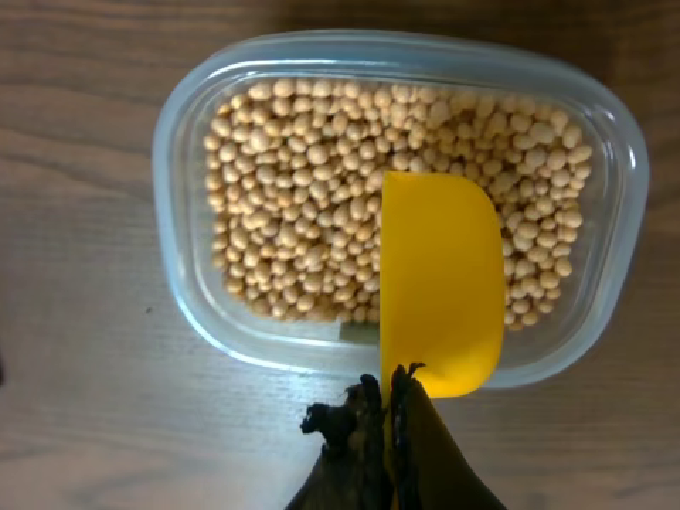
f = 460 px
Distance of pixel (325,111) from the lens? Round it. Answer in a sentence.
Relative to the camera, pixel (325,111) sits at a depth of 16 cm.
Give me the range from the camera to pixel (506,131). Round it. Answer in a sentence.
Measured from the camera, pixel (506,131) is 16 cm away.
i need the depth for pixel (26,149)
Round it. Answer in a sentence.
The estimated depth of pixel (26,149) from the camera is 23 cm.
Looking at this photo, what's the depth of pixel (638,165)? Round it. Answer in a sentence.
The depth of pixel (638,165) is 14 cm.
Depth estimate for pixel (299,397), please. Round it. Answer in a sentence.
Pixel (299,397) has a depth from the camera of 28 cm.
what depth is pixel (97,135) at
Round it. Answer in a sentence.
The estimated depth of pixel (97,135) from the camera is 23 cm.
I want to know how far pixel (240,275) is from pixel (506,131). Round it. Tell me briefly.
Straight-line distance, pixel (240,275) to pixel (506,131): 11 cm.
